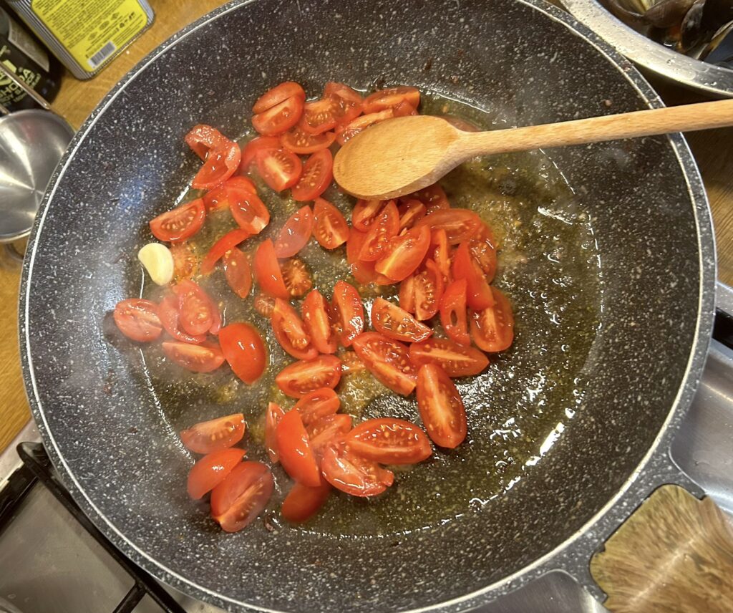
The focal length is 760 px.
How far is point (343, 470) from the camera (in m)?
0.334
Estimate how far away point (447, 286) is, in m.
0.349
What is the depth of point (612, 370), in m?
0.339
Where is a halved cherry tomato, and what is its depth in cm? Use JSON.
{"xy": [389, 441], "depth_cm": 33.5}
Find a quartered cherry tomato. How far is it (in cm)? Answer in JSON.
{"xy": [214, 434], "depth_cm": 35.0}
